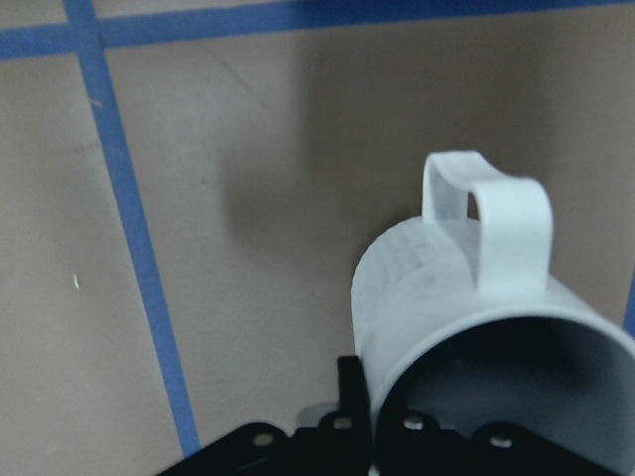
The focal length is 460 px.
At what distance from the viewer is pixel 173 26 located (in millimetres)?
167

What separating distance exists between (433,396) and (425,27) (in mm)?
148

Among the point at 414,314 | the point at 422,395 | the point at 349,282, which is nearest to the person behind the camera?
the point at 414,314

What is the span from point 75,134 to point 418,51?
0.14 meters

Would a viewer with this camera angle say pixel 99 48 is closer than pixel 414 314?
No

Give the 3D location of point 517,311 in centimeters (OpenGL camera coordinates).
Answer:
(5.8, -2.3, -14.0)

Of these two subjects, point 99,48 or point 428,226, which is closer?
point 99,48

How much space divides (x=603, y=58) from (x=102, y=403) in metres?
0.28

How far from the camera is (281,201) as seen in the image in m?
0.20

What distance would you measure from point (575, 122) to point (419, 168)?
7.1cm

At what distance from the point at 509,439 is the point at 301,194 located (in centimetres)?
12.6

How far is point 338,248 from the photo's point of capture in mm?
212

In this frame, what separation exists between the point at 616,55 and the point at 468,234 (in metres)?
0.10

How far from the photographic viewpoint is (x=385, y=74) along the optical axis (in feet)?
0.60

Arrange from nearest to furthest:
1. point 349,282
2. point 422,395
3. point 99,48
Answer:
point 99,48, point 422,395, point 349,282

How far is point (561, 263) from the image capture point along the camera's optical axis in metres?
0.23

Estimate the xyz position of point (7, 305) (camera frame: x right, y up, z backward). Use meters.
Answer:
(-0.141, -0.030, -0.204)

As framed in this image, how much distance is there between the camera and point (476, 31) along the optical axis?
0.18 m

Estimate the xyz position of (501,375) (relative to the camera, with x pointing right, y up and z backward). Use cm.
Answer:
(7.3, -5.7, -19.2)

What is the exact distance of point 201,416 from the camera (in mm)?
243

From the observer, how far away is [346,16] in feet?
0.56

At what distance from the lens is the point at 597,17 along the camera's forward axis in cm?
18.3
